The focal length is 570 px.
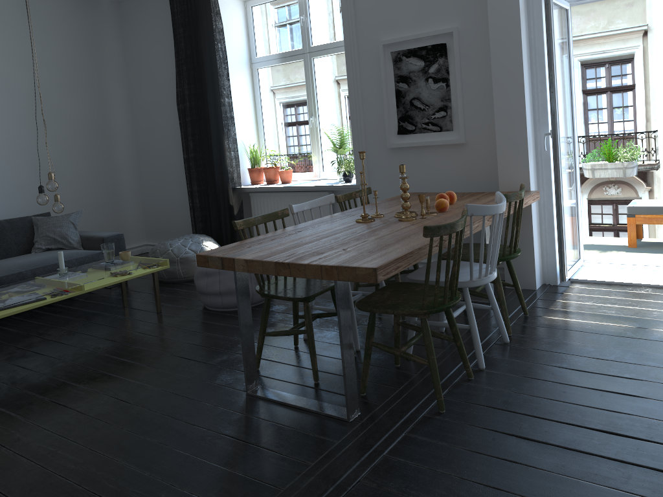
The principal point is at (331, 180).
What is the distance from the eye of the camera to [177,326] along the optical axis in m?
3.97

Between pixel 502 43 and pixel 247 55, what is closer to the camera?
pixel 502 43

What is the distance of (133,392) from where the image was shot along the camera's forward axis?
2.94 metres

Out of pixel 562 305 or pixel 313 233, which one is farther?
pixel 562 305

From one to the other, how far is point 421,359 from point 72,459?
152cm

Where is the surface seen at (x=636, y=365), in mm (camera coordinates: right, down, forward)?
(1470, 890, 2745)

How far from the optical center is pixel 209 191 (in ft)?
19.5

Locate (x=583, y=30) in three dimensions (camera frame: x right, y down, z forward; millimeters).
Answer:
(5070, -3014, 11462)

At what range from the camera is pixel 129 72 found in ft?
22.1

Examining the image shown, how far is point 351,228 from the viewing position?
313 centimetres

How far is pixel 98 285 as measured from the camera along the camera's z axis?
3849 mm

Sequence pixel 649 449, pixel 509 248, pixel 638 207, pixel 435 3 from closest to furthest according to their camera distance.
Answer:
pixel 649 449
pixel 509 248
pixel 435 3
pixel 638 207

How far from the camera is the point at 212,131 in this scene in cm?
582

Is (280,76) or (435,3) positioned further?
(280,76)

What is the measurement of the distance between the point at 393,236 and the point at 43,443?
1.82m

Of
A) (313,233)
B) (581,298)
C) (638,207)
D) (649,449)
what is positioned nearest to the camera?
(649,449)

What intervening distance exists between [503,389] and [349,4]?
3.39m

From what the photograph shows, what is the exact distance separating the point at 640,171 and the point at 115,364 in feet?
33.6

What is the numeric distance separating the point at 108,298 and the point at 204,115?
6.69 ft

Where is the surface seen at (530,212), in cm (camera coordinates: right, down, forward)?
(140, 23, 401)

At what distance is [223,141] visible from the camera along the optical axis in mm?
5793

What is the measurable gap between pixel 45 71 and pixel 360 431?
5237mm

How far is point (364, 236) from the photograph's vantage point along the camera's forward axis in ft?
9.35
